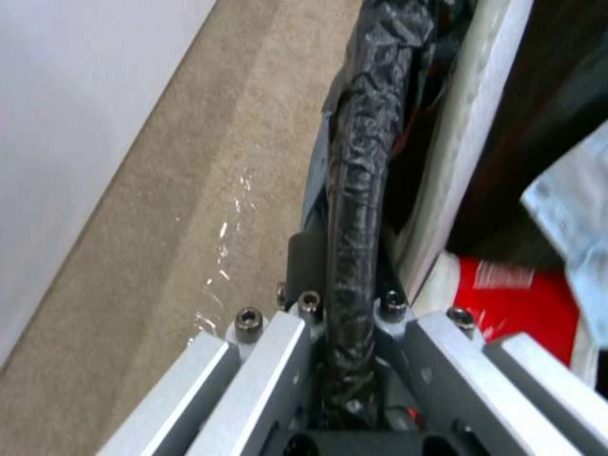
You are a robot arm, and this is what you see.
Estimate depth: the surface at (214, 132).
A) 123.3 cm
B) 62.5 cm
B
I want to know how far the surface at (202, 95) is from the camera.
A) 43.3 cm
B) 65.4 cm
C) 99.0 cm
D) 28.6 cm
B
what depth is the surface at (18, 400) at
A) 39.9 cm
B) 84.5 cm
A
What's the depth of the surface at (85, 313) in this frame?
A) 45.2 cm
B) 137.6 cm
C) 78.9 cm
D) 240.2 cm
A
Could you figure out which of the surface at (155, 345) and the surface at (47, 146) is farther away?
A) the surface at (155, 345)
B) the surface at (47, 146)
A
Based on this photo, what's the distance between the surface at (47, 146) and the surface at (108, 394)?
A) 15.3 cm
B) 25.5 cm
B
